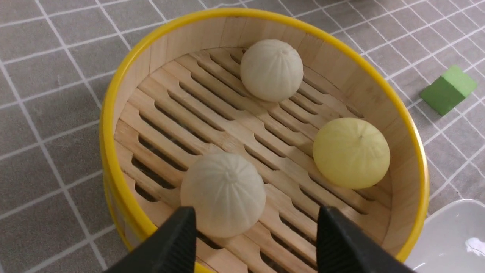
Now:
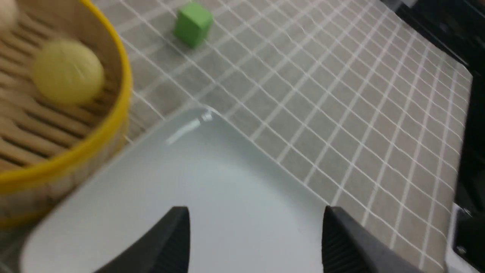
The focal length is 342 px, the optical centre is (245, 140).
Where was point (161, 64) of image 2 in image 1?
hidden
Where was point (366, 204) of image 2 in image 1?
out of view
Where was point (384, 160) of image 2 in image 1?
out of view
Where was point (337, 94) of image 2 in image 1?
out of view
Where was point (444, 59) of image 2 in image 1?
out of view
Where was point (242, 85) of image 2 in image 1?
out of view
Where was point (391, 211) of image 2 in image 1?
out of view
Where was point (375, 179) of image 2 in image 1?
out of view
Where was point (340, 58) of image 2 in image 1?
out of view
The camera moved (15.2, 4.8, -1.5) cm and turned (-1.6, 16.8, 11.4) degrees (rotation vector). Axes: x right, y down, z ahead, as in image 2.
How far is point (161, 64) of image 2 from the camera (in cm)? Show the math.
In image 1: hidden, so can't triangulate
Estimated depth ≈ 38.0 cm
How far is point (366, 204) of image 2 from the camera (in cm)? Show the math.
In image 1: out of view, so can't triangulate
Estimated depth ≈ 40.5 cm
